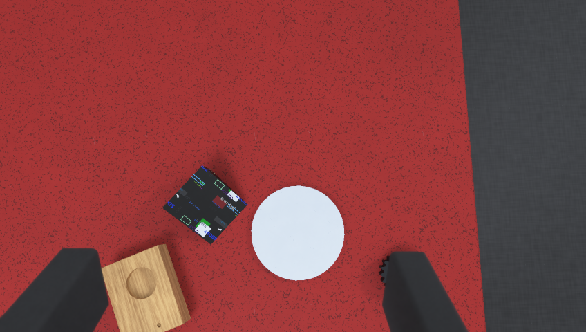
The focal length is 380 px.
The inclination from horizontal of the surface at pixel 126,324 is 0 deg.
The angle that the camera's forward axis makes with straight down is 9 deg.
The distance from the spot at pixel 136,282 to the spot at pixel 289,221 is 17 cm.
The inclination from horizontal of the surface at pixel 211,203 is 31 deg.
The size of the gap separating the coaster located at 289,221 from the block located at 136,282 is 9 cm.
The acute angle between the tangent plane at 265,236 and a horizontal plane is 0 deg.
